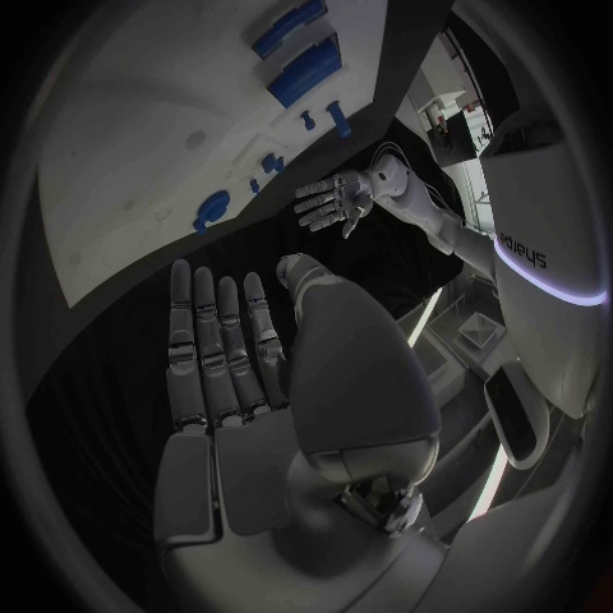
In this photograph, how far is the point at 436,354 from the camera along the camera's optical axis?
218.5cm

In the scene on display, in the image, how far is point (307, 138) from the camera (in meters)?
0.264

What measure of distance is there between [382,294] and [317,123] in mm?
1200

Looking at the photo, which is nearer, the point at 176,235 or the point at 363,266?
the point at 176,235

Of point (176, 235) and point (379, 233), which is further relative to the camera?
point (379, 233)

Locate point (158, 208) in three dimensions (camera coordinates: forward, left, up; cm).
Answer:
(15.0, 16.8, 9.1)

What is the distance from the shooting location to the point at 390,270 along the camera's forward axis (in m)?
1.243

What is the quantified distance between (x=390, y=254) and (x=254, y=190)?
1.230m

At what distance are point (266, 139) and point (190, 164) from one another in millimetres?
119

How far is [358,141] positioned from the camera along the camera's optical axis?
18.23 inches

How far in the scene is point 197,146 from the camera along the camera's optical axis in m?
0.111

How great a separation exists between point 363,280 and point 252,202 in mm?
938

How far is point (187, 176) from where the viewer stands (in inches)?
5.37

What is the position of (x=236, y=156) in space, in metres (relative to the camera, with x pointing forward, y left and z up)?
(0.189, 0.088, 0.159)

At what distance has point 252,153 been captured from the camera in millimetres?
208

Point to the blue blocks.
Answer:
(307, 70)

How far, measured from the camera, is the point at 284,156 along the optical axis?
0.923 ft

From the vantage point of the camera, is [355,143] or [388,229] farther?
[388,229]
